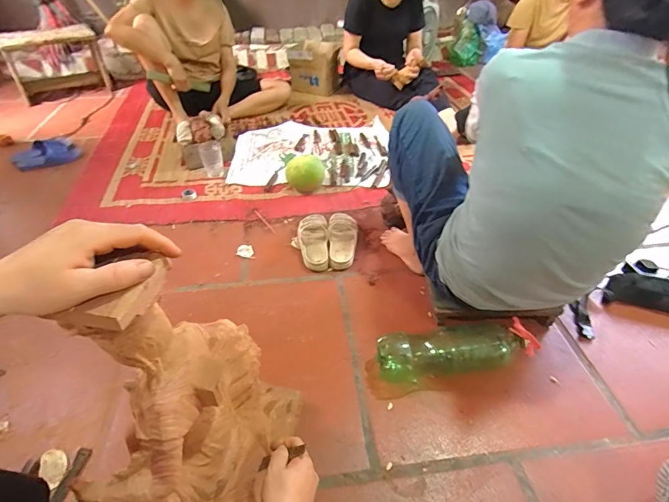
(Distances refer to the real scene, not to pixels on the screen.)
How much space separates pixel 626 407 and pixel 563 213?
469mm

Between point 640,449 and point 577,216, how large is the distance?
47.3cm

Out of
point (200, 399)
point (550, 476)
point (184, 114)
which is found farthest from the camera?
point (184, 114)

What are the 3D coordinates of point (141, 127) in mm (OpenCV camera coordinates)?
(-924, -590, 1861)

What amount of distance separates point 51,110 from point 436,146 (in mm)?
2211

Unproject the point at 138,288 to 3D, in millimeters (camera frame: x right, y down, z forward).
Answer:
(-169, 32, 334)

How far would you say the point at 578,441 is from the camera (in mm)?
745

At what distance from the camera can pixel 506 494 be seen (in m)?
0.678

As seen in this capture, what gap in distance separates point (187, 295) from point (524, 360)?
2.769ft

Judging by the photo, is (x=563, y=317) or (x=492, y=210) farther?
(x=563, y=317)

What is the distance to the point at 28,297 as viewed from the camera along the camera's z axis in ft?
0.965

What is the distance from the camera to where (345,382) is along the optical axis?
847 mm

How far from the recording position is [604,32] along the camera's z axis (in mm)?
567

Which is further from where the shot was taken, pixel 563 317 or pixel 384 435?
pixel 563 317

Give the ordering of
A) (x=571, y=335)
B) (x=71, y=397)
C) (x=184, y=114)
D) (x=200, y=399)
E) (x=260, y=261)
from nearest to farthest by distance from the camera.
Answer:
(x=200, y=399) < (x=71, y=397) < (x=571, y=335) < (x=260, y=261) < (x=184, y=114)

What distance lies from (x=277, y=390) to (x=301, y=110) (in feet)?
5.100

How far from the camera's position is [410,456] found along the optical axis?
2.399ft

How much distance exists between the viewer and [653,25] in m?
0.532

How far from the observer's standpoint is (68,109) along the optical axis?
2050mm

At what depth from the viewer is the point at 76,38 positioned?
2182 millimetres

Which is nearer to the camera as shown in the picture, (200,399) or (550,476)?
(200,399)

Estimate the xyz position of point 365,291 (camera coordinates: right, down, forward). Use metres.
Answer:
(0.084, 0.111, 1.052)

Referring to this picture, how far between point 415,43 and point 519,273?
66.28 inches
